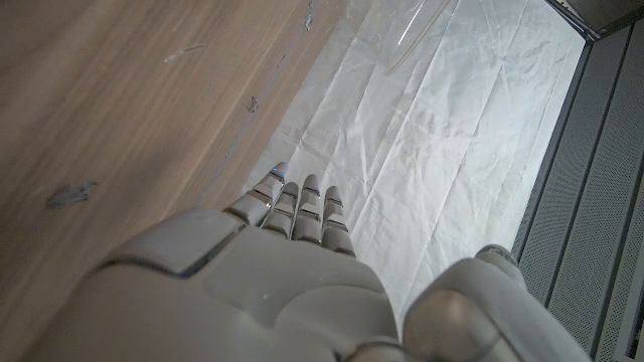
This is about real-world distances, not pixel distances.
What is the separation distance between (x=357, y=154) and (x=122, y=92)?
578mm

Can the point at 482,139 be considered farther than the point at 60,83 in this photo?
Yes

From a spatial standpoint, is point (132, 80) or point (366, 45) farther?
point (366, 45)

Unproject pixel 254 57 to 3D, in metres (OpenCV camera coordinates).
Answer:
(-0.081, -0.137, 0.253)

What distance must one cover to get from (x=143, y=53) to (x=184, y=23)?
32 mm

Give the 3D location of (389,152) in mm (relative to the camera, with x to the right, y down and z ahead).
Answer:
(194, -103, 680)

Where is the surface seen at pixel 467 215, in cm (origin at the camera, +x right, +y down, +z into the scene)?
(45.9, 8.0, 72.6)

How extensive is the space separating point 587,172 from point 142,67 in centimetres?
193.1

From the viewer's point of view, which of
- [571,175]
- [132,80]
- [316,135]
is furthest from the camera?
[571,175]

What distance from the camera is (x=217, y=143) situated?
0.922 ft

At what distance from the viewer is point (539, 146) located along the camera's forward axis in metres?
0.796

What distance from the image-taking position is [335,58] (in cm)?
66.1

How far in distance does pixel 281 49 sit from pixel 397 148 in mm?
466

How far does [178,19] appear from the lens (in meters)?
0.131

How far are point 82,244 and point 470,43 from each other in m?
1.019

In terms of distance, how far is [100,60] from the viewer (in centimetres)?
10.2

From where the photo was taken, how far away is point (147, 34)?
0.117 metres

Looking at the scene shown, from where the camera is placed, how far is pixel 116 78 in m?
0.114

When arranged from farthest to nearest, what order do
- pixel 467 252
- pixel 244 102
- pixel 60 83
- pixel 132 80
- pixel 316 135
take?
pixel 467 252 > pixel 316 135 > pixel 244 102 > pixel 132 80 > pixel 60 83

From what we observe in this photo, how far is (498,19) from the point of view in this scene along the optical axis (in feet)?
2.589

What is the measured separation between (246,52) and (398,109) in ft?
1.854

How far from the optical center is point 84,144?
0.115 metres

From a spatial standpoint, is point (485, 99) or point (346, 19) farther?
point (485, 99)
